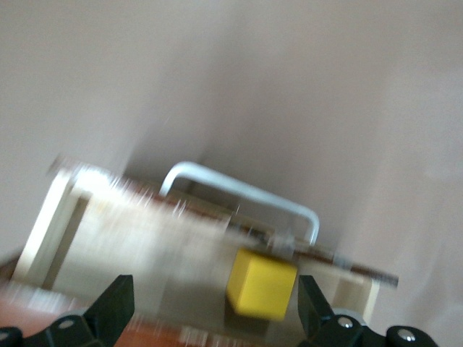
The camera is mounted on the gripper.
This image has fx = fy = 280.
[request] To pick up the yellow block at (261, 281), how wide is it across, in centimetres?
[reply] 6.1 centimetres.
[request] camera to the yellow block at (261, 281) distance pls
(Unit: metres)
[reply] 0.262 metres.
